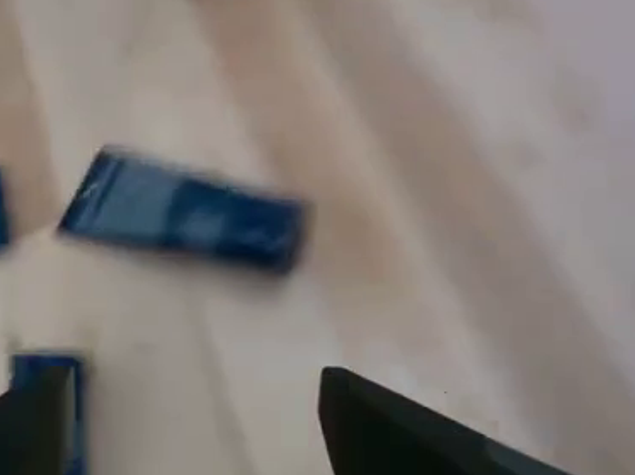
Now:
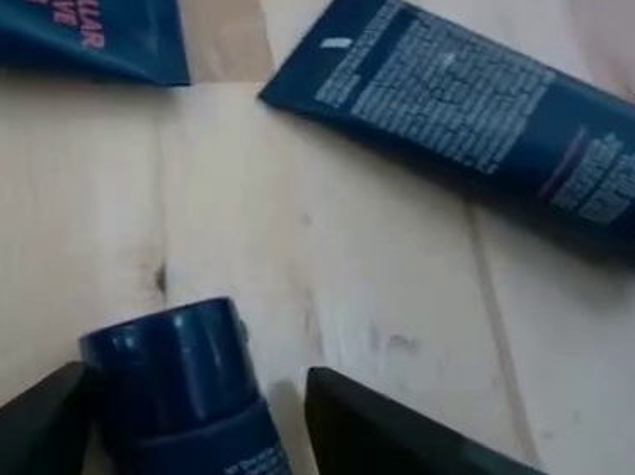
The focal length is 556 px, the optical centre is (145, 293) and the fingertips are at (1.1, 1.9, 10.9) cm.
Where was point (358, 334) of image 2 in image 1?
[119, 349]
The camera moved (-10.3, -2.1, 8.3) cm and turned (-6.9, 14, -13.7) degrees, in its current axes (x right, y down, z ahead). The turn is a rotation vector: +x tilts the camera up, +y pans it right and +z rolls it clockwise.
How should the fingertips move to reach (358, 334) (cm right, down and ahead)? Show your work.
In image 1: (119, 349)
Lens distortion: small
Corrected for the turn = (119, 349) rotated by (6.9, -14, 13.7) degrees = (-25, 258)
Shift in x = -25 - 358 = -383 px
Pixels from centre = -25 - 145 = -170 px
Depth = (focal length * move right - pixels from centre * move ahead) / shift = (556 * (-10.3) - (-170) * 8.3) / (-383) = (-5726.8 - (-1411)) / (-383) = -4315.8 / (-383) = 11.3 cm
Right of the camera = (x - centre x) * depth / focal length = (358 - 145) * 11.3 / 556 = 4.3 cm
Down from the camera = (y - centre y) * depth / focal length = (334 - 293) * 11.3 / 556 = 0.8 cm
Offset = (right, down, depth) - fingertips = (4.3, 0.8, 11.3) - (1.1, 1.9, 10.9) = (3.2, -1.1, 0.4) cm
Between the fingers? maybe
